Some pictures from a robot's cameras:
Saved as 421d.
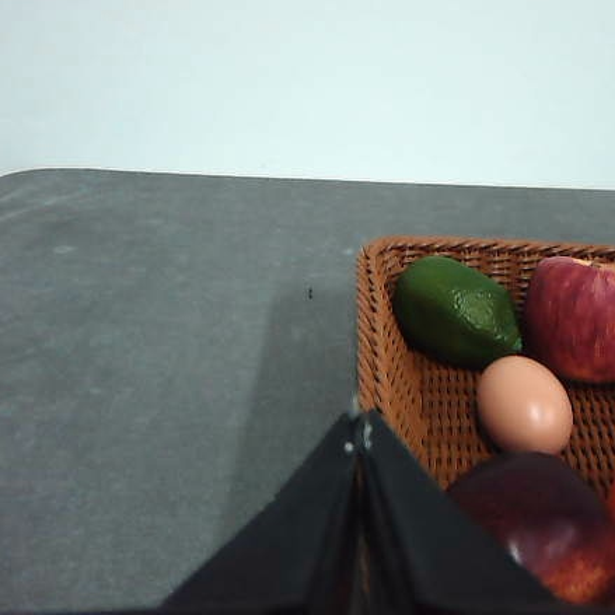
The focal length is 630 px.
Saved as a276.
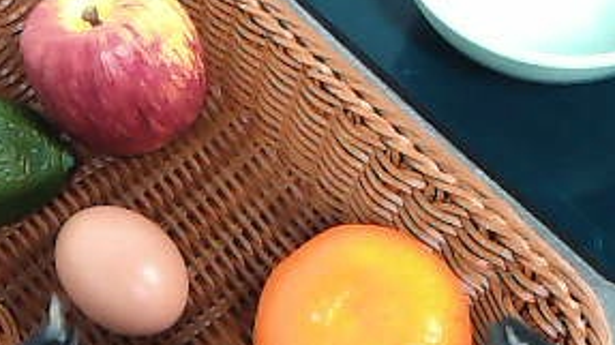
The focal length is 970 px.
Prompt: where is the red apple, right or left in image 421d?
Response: right

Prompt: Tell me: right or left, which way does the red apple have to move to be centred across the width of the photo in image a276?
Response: right

